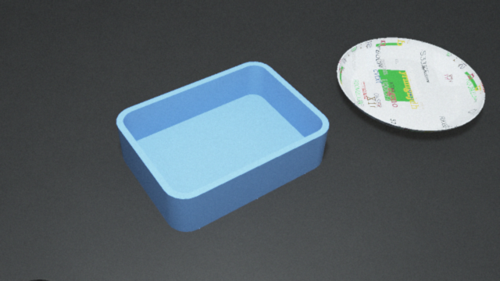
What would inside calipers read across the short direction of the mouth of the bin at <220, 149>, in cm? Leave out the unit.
12
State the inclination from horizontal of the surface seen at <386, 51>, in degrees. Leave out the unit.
39
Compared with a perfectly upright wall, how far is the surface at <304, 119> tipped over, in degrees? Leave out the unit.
0
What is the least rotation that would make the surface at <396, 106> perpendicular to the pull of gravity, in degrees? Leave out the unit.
0
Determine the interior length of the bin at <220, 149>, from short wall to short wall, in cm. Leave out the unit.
16
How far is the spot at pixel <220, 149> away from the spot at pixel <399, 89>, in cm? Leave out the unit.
23
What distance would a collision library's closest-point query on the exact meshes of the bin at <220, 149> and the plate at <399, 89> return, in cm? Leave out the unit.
6
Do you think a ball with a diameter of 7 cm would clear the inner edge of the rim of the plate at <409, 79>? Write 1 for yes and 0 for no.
1
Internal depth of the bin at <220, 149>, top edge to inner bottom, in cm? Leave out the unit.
4
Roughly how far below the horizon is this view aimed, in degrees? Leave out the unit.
45
